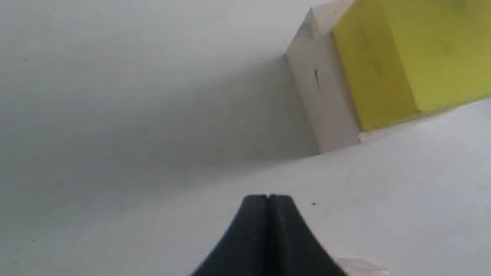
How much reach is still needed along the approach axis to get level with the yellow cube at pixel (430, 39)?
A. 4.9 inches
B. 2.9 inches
B.
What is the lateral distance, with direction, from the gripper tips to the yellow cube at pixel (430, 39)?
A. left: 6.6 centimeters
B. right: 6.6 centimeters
B.
